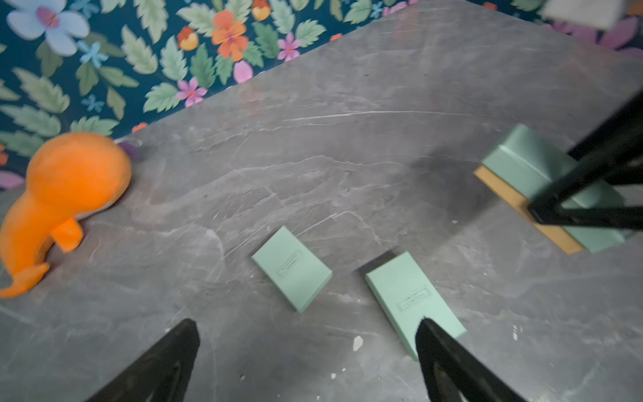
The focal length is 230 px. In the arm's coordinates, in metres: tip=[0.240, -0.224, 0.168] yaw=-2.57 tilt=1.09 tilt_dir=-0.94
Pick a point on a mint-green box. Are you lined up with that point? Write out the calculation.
Mint-green box: pixel (409, 299)
Where the gripper would land, going straight down: (330, 354)
Offset right in the picture ≈ 0.078 m
Offset up in the picture ≈ 0.039 m
Picture right, in the arm's axes = (cos(yaw), sin(yaw)) = (cos(-2.57), sin(-2.57)) = (-0.841, -0.541)
Picture up, in the arm's axes = (-sin(yaw), cos(yaw)) = (0.541, -0.841)
Move = offset right × picture right + offset up × picture up = 0.078 × (-0.841, -0.541) + 0.039 × (0.541, -0.841) = (-0.044, -0.075) m
Goal = tip + move = (0.240, -0.224) + (-0.044, -0.075) = (0.196, -0.299) m
Length of the move = √((-0.044)² + (-0.075)²) = 0.087 m
Lined up (within 0.02 m)? 0.087 ≥ 0.02, so no
